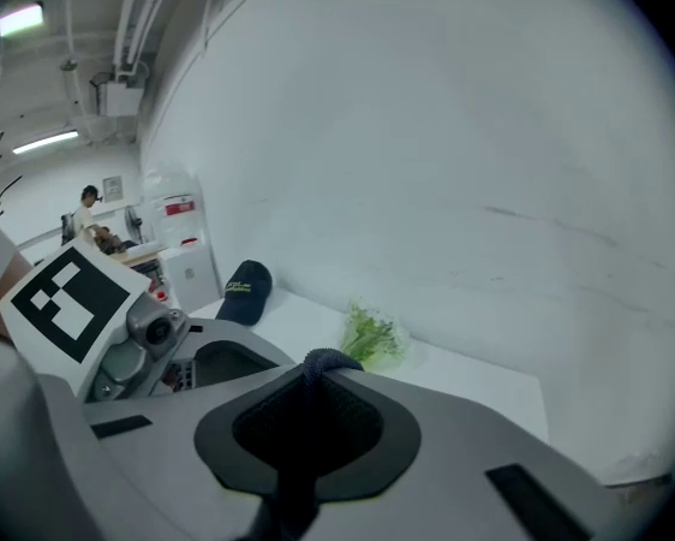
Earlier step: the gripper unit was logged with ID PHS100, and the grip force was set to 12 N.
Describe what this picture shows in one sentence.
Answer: A wrist or hand-held gripper camera looks over a white table against a white wall, with a dark cap and a clear bag of leafy greens on it, while a person stands in the background on the left.
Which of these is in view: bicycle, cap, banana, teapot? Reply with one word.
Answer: Cap
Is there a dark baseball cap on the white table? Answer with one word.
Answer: Yes
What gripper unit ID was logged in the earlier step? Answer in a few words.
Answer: PHS100
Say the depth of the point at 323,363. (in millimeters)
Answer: Roughly 98 mm.
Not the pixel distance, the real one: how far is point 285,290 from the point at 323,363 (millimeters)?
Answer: About 568 mm apart.
